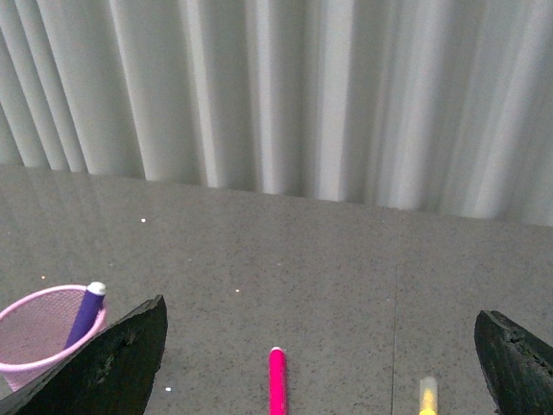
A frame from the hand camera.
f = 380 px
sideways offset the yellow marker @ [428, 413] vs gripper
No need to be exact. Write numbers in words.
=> Eleven centimetres to the right
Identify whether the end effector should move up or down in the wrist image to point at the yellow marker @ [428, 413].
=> Down
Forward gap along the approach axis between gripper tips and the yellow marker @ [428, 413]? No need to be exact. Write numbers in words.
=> Thirteen centimetres
